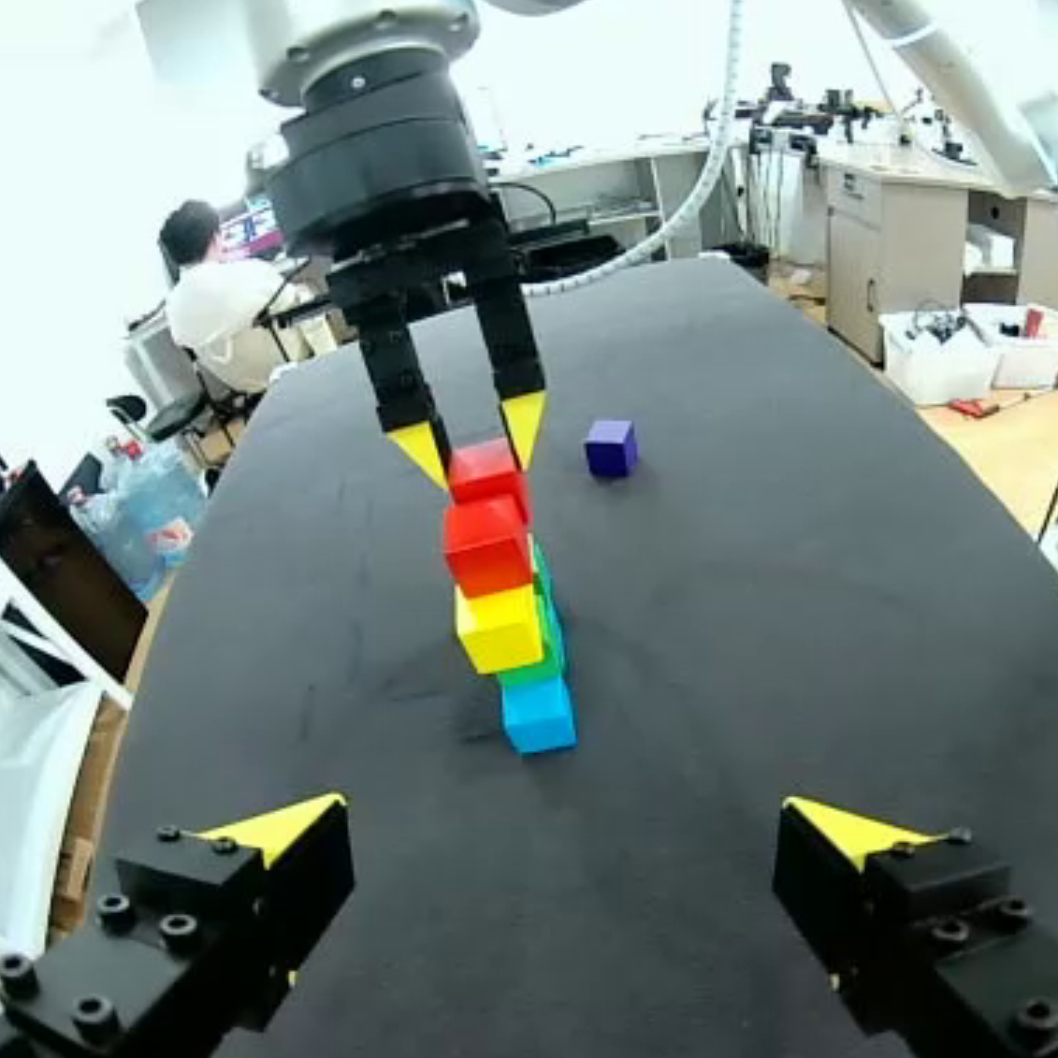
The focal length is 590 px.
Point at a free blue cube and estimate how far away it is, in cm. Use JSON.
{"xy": [537, 711], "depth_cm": 27.9}
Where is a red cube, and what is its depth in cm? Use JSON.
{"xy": [486, 529], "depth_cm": 24.1}
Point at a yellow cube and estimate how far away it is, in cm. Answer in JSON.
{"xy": [498, 627], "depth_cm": 24.4}
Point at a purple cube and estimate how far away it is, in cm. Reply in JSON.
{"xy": [610, 444], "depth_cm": 41.6}
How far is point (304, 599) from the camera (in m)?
0.415
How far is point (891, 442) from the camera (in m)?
0.408
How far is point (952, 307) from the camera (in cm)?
166.1
